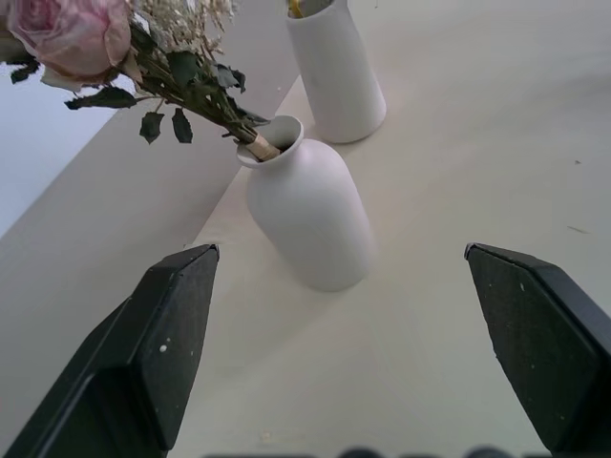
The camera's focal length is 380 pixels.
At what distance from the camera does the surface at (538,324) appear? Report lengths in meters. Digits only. 0.072
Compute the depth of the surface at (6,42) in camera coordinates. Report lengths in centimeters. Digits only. 15.5
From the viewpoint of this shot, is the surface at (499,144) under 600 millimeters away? Yes.
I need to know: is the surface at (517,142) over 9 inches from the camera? Yes.
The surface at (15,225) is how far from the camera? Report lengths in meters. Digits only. 0.610
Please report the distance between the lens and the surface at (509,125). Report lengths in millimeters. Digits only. 349
